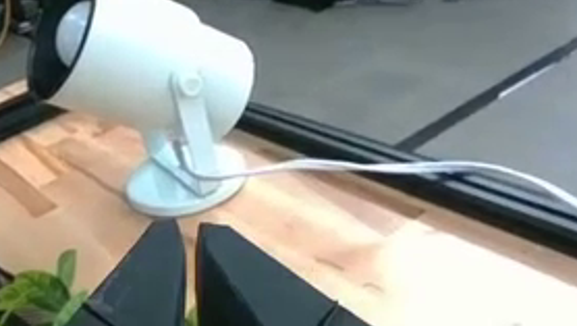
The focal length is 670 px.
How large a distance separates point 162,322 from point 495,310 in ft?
1.19

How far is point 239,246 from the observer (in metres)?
0.10

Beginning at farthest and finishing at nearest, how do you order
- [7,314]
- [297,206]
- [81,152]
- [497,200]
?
[81,152]
[297,206]
[497,200]
[7,314]

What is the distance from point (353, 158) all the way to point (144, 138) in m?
0.17

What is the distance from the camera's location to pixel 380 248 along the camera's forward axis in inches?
18.31

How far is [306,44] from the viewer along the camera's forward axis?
322.8 cm

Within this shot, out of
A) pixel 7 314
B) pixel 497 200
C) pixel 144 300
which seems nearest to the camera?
pixel 144 300

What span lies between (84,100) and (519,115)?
207.1 centimetres

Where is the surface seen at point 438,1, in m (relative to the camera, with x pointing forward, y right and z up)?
(3.444, 0.695, 0.780)

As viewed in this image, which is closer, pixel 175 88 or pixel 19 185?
pixel 175 88

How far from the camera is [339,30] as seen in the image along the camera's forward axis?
10.878 ft

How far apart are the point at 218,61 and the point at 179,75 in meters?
0.04

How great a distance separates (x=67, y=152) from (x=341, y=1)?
3.18 meters

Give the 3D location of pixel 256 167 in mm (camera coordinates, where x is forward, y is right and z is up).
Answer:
(577, -29, -3)

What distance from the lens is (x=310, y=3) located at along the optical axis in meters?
3.67

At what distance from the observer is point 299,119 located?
61.8 cm

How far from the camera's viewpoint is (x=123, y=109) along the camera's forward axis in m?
0.50

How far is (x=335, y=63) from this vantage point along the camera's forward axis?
9.811 ft

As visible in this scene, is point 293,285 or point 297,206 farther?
point 297,206

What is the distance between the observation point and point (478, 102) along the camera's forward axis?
2.46 meters

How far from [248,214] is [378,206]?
0.309ft

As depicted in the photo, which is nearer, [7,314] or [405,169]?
[7,314]

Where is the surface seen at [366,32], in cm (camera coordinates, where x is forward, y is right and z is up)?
(325.4, 34.0, 60.6)
